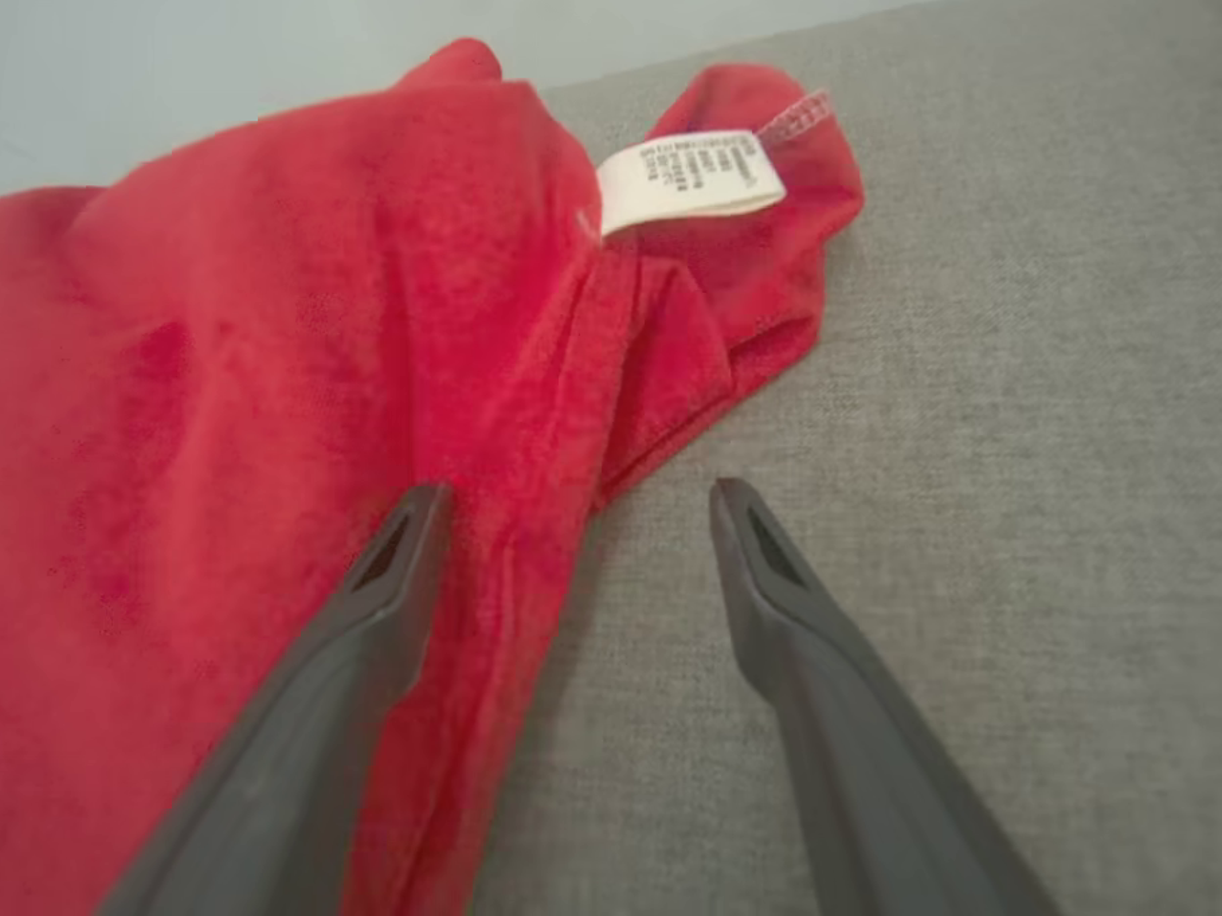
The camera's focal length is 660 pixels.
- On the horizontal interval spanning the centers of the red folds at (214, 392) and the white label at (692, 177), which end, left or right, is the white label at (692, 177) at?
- Right
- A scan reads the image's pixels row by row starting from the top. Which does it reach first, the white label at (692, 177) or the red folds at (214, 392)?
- The white label
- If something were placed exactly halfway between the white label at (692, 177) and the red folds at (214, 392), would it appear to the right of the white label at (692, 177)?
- No
